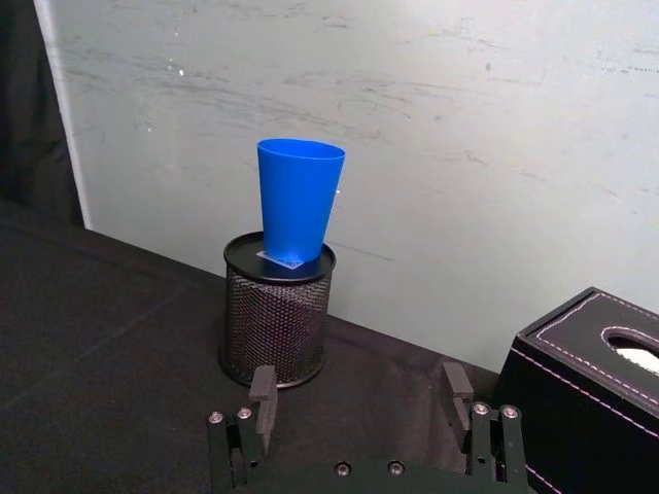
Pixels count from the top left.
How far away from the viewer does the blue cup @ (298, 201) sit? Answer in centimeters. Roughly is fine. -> Approximately 27 cm.
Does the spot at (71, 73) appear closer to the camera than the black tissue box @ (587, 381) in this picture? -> No.
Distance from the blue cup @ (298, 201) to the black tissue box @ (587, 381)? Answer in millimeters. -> 200 mm
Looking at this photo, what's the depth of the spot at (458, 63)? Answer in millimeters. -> 513 mm from the camera.
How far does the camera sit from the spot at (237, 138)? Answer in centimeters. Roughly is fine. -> Its depth is about 70 cm.
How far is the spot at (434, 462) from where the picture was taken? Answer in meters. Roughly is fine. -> The spot at (434, 462) sits about 0.27 m away.
